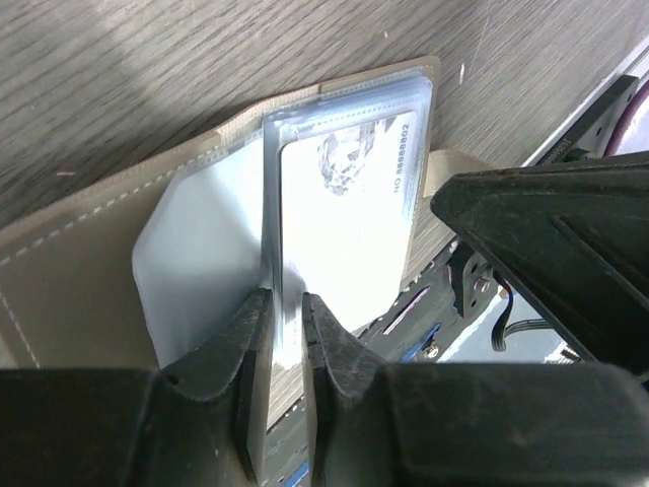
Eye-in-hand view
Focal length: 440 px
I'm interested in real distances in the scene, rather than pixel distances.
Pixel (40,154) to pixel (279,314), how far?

roughly 8.9cm

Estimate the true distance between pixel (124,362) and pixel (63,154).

roughly 6.3cm

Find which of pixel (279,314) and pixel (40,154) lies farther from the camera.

pixel (279,314)

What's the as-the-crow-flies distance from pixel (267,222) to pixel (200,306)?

roughly 3.2cm

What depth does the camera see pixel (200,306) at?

roughly 12.7cm

